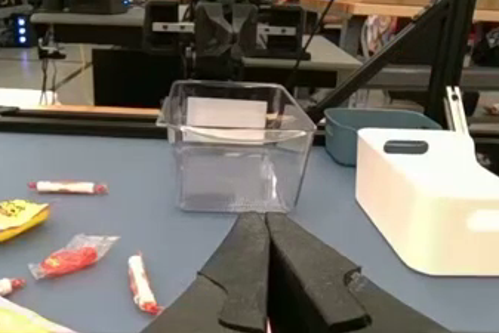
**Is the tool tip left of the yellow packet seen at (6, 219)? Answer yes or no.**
No

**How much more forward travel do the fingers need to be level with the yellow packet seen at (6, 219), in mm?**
Around 307mm

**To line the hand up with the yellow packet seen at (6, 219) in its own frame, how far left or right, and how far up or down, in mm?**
212mm to the left / 151mm down

